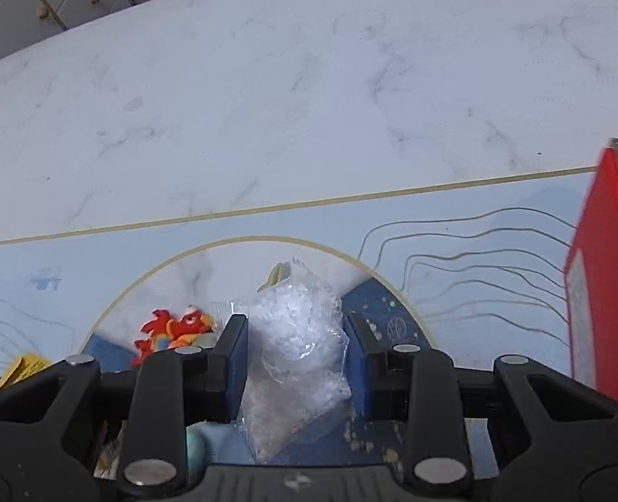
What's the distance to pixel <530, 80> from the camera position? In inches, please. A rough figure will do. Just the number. 12
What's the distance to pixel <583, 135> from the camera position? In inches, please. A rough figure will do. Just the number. 11
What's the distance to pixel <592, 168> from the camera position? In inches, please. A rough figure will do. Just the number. 11
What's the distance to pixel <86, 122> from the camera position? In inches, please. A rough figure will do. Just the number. 17
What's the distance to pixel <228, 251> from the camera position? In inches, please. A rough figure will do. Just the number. 12
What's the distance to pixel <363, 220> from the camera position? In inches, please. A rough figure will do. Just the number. 12
